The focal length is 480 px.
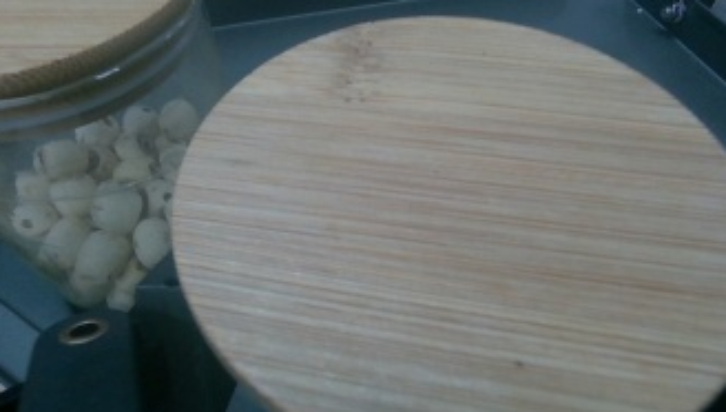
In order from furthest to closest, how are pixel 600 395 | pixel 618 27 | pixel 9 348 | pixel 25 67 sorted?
pixel 618 27 > pixel 9 348 > pixel 25 67 > pixel 600 395

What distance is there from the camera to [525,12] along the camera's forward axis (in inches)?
8.44

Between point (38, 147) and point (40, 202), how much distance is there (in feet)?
0.051

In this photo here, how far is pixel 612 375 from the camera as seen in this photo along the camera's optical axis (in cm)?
4.3

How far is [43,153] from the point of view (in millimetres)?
83

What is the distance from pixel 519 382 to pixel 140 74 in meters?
0.073

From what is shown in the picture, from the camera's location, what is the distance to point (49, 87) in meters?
0.072

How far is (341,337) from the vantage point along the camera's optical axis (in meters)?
0.044

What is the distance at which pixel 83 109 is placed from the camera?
7.8 cm

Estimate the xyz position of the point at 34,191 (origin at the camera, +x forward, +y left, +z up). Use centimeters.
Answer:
(8.9, 5.9, 0.3)

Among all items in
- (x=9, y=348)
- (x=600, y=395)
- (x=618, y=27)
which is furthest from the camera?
(x=618, y=27)

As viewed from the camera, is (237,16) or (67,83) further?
(237,16)

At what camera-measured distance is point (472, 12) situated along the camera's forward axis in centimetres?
21.6

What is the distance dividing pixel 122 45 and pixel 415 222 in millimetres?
55

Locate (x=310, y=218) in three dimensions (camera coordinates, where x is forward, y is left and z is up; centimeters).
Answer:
(5.2, 0.5, -0.1)

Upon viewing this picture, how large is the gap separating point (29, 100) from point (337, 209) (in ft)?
0.174

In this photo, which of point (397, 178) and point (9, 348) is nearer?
point (397, 178)

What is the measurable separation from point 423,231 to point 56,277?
100mm

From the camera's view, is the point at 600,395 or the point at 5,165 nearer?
the point at 600,395

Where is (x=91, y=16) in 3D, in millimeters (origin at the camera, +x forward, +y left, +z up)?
(76, 42, 30)

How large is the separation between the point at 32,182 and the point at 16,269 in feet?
0.227

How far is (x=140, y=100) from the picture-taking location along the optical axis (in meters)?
0.084

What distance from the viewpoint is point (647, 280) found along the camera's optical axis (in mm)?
48
